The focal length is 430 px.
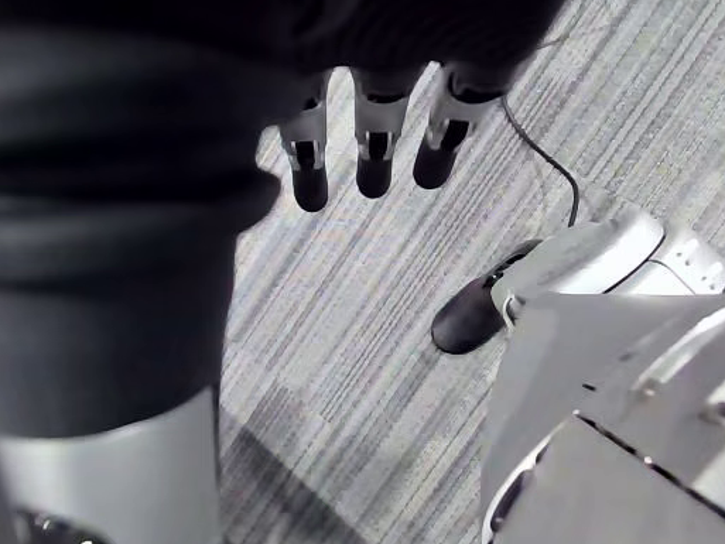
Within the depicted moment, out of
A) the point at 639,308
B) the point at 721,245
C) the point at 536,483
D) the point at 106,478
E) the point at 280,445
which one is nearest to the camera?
the point at 106,478

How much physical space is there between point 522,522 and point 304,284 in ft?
1.844

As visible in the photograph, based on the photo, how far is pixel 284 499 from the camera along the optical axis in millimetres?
647

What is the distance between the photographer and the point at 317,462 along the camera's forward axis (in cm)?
64.0

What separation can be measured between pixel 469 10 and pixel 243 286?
671mm

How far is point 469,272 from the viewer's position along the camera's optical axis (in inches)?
24.31

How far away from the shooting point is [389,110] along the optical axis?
146 mm

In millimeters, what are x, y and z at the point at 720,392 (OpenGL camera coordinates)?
(85, -29, -110)

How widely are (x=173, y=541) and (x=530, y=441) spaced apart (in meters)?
0.130

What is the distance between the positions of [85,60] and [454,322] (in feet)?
1.908

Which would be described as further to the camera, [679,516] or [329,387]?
[329,387]

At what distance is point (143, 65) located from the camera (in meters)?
0.042

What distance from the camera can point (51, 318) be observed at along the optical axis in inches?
1.85

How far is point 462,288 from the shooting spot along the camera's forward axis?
24.30 inches

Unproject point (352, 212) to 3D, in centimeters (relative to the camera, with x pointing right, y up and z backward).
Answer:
(-1.6, 9.1, -66.5)

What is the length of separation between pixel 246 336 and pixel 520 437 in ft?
1.901

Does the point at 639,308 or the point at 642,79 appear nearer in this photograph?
the point at 639,308

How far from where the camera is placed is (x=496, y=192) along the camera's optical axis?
0.620 meters

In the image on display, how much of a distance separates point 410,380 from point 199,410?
57.6 cm

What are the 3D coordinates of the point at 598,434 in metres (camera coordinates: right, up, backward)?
(0.070, -0.049, -0.135)

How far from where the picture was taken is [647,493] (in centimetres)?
10.5

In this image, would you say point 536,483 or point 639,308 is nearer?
point 536,483

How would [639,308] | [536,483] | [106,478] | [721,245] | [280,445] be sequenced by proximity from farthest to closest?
[280,445]
[721,245]
[639,308]
[536,483]
[106,478]
